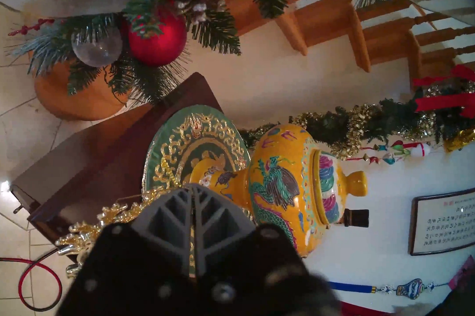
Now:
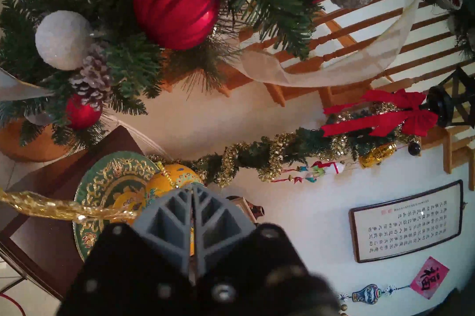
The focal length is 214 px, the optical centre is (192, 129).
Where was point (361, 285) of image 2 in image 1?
[408, 279]
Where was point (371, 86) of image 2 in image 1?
[454, 61]
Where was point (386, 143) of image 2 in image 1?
[471, 127]
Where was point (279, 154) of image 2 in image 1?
[360, 129]
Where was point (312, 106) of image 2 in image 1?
[398, 76]
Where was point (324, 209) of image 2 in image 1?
[389, 195]
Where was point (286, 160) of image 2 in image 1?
[367, 136]
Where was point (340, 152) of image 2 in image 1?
[427, 131]
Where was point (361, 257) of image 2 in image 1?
[415, 250]
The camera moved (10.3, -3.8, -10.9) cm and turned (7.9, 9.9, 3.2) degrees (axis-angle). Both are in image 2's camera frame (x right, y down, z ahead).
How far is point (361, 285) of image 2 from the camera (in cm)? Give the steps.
Match in image 1: (408, 279)
Lens distortion: too large to triangulate
Estimated depth ≈ 101.1 cm
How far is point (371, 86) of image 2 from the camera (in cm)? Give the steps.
Match in image 1: (454, 61)
Lens distortion: too large to triangulate
Estimated depth ≈ 84.5 cm
